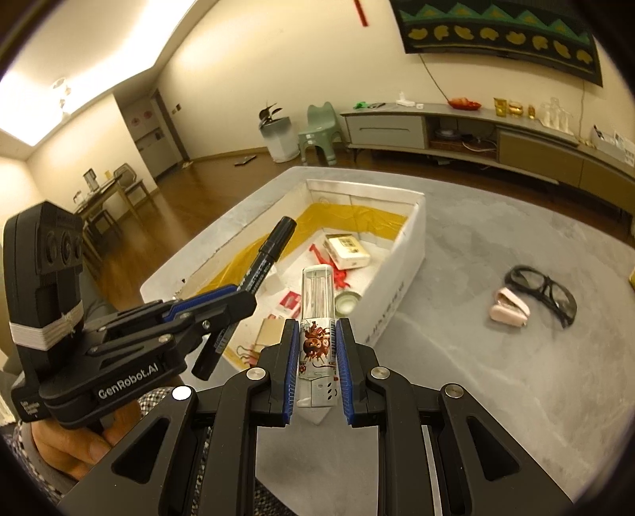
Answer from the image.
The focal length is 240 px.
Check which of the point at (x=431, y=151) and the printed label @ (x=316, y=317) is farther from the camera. point at (x=431, y=151)
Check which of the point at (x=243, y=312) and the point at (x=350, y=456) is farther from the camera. point at (x=350, y=456)
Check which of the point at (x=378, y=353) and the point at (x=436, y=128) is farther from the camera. point at (x=436, y=128)
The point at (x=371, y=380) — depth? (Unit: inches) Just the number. 2.9
